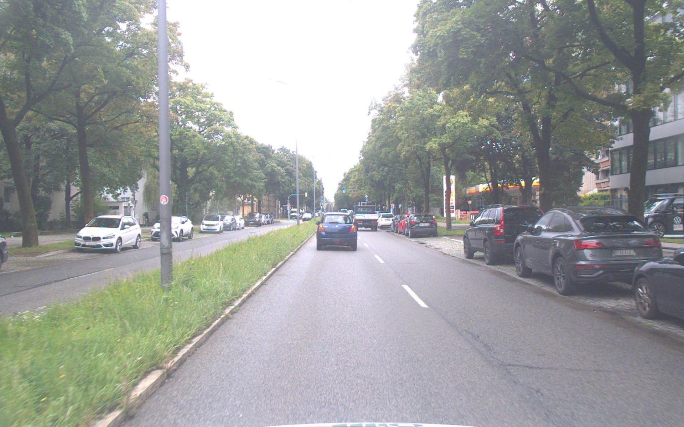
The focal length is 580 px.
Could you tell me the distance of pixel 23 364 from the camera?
3.70 metres

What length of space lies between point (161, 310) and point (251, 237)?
1512 cm

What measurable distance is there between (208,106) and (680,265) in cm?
4520

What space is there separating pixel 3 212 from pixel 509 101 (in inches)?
1402

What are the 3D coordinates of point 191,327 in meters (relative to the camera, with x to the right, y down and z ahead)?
(-1.77, 1.28, 6.54)

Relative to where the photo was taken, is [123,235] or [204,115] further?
[204,115]

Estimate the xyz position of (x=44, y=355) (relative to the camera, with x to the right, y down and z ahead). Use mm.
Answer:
(-2376, 1085, 4505)

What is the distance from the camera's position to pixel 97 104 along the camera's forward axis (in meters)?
30.6

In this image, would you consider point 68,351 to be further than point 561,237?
No

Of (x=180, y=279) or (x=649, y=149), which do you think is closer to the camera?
(x=180, y=279)

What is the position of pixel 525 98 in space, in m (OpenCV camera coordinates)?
(6.57, -3.92, 21.22)

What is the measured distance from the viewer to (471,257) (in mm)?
20389

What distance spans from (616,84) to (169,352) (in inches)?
763

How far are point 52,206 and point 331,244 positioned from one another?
29.6m

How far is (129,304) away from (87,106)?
26.1m

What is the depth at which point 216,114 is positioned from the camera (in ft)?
158

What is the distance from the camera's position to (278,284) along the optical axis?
1238cm

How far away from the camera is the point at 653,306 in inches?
347

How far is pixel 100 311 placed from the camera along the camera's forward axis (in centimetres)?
648

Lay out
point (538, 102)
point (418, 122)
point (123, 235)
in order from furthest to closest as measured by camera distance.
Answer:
point (418, 122) → point (123, 235) → point (538, 102)

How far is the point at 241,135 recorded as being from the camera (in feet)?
161

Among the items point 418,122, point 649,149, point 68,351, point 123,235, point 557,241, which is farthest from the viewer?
point 418,122

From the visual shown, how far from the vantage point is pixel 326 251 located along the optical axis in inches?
897
